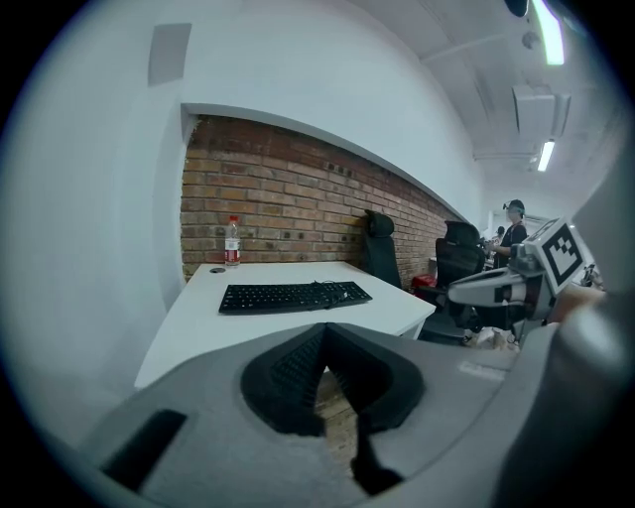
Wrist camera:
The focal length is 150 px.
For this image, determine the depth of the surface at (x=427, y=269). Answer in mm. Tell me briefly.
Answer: It's about 1676 mm away.
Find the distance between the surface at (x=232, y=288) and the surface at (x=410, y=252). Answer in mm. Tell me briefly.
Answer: roughly 1497 mm
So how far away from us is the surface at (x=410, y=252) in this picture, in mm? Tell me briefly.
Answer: 1360 mm, roughly.
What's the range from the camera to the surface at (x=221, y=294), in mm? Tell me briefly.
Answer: Around 394 mm.
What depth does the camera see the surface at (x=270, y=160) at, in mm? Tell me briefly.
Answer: Its depth is about 630 mm.
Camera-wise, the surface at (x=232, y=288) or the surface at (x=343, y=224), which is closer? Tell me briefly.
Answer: I'd say the surface at (x=232, y=288).
